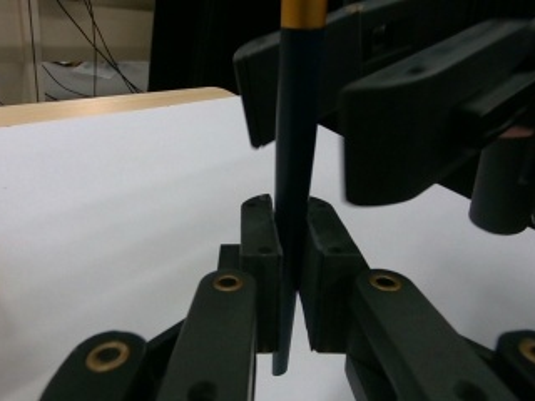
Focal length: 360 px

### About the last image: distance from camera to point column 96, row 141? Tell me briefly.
14.8 inches or so.

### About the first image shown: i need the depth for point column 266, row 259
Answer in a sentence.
I'd estimate 3.0 inches.

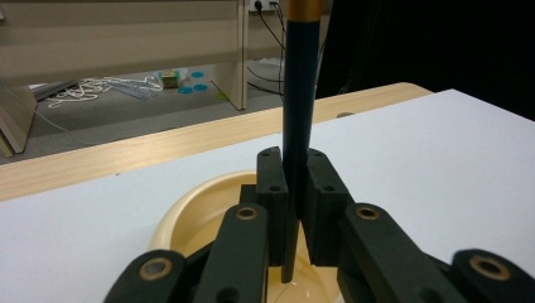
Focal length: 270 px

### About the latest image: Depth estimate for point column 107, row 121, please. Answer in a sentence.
I'd say 63.7 inches.

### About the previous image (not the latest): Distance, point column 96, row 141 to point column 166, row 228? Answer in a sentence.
It comes to 6.1 inches.

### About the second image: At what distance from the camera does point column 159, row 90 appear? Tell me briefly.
Estimated at 78.8 inches.

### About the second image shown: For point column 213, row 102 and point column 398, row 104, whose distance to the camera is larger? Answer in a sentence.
It would be point column 213, row 102.

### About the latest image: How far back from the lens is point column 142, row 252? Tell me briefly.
About 8.6 inches from the camera.

